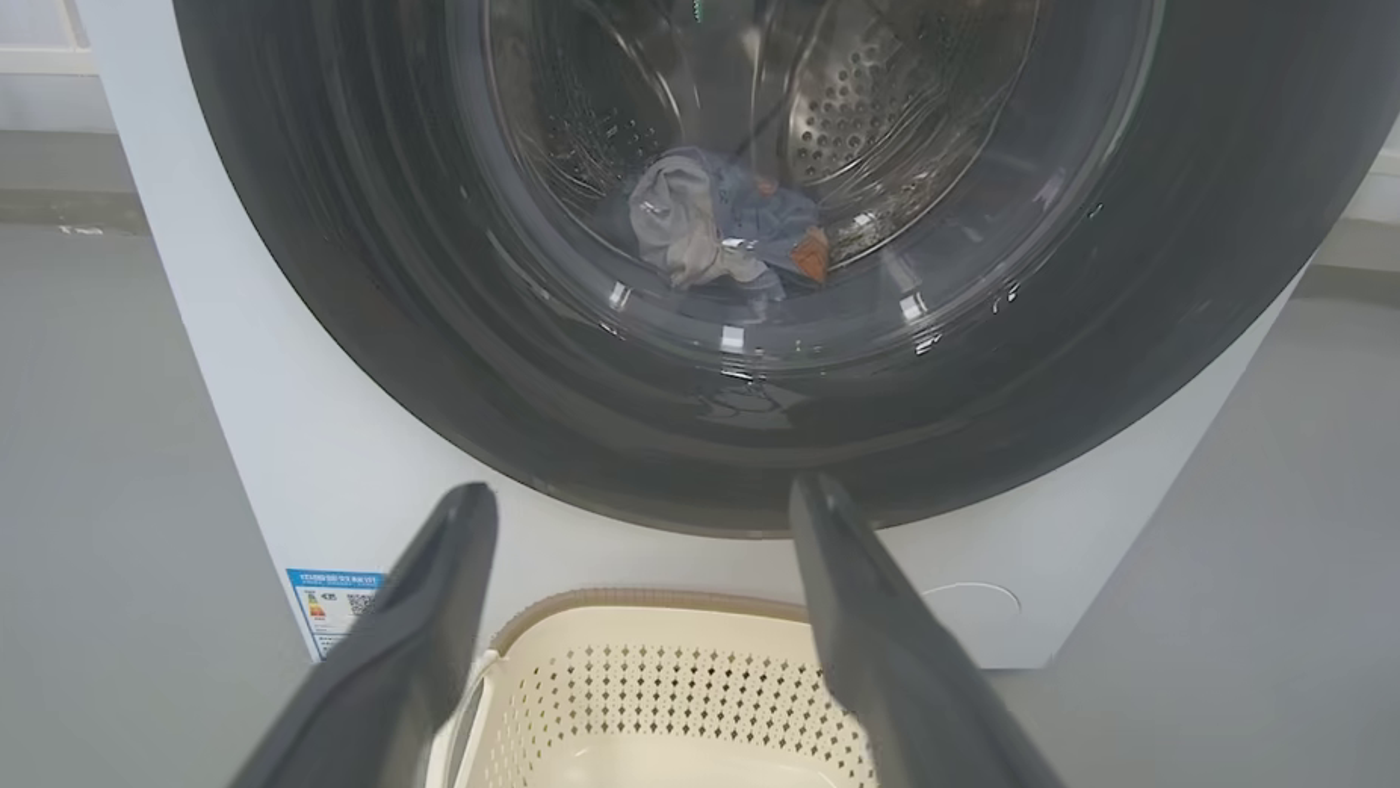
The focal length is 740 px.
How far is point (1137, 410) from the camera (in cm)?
36.2
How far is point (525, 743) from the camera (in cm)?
48.4
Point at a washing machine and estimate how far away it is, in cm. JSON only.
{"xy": [715, 167], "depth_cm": 41.3}
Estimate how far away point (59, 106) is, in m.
0.97
